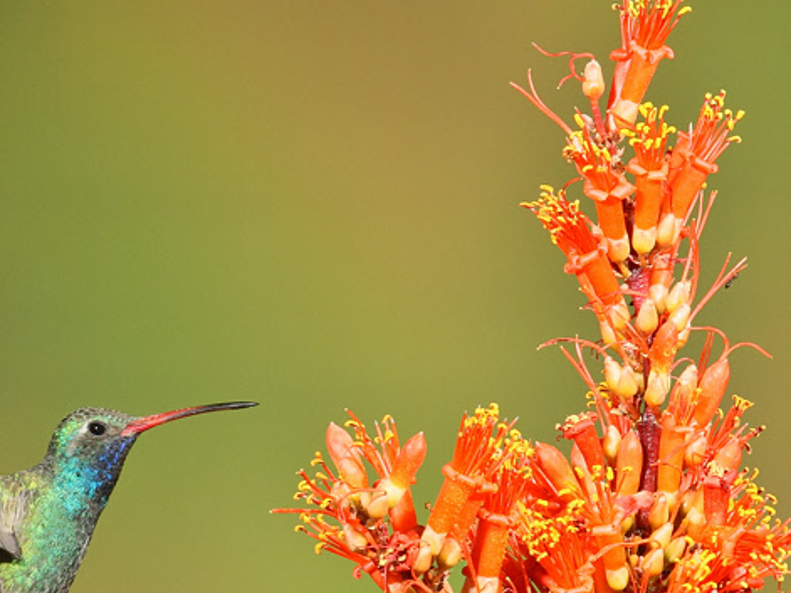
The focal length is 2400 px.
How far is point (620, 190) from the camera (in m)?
0.329
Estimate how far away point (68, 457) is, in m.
0.440
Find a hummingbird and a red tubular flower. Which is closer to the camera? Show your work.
Hummingbird: at (39, 577), depth ≈ 45.2 cm
Red tubular flower: at (464, 482), depth ≈ 33.2 cm
Comparison: 33.2 < 45.2
Closer: red tubular flower
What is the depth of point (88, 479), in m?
0.440
